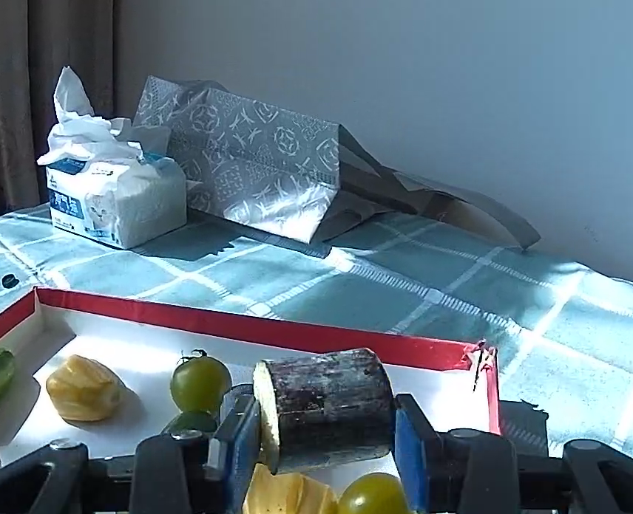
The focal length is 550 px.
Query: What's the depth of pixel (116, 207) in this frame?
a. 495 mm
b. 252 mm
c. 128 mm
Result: a
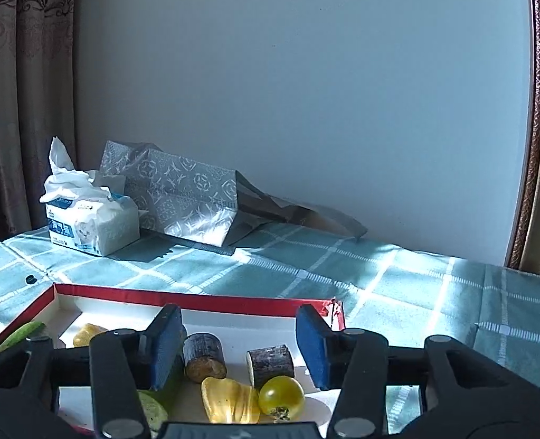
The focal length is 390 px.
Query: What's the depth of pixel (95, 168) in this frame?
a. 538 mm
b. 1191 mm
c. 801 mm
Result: b
